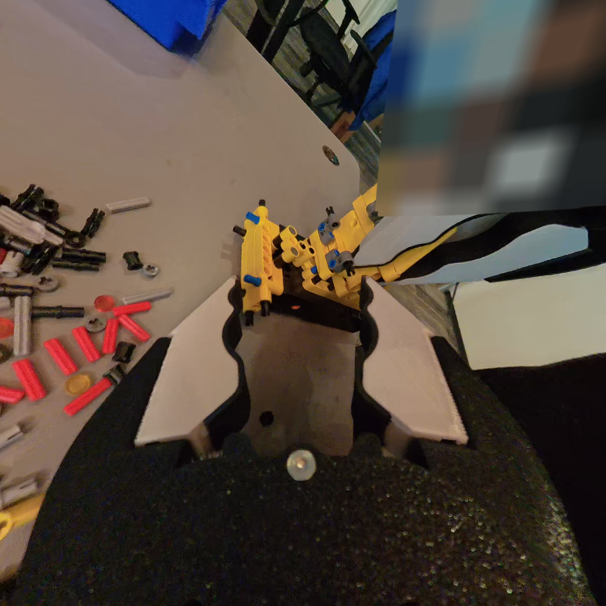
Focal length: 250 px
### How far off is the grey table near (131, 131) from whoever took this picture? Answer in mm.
around 168 mm

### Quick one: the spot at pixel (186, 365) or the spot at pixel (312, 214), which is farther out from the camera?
the spot at pixel (312, 214)

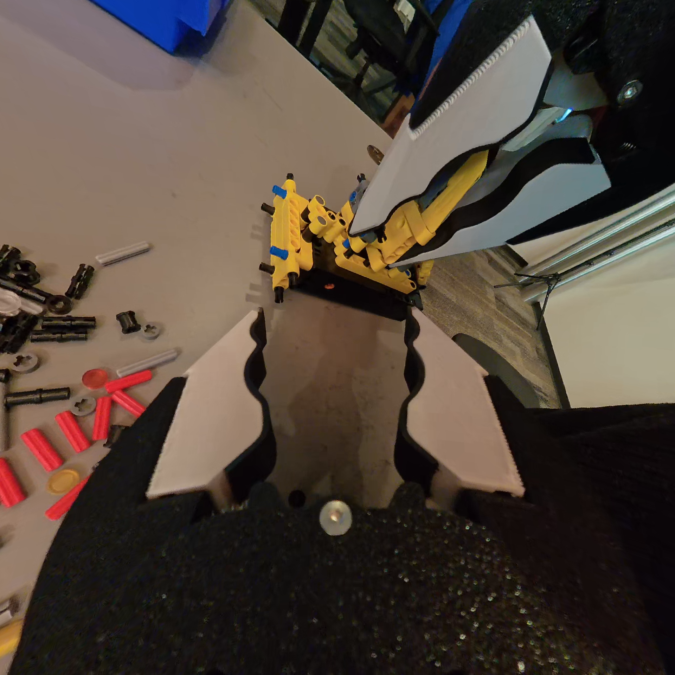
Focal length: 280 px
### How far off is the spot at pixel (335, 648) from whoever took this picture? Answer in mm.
around 38 mm

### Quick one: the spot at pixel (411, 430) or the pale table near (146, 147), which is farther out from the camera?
the pale table near (146, 147)

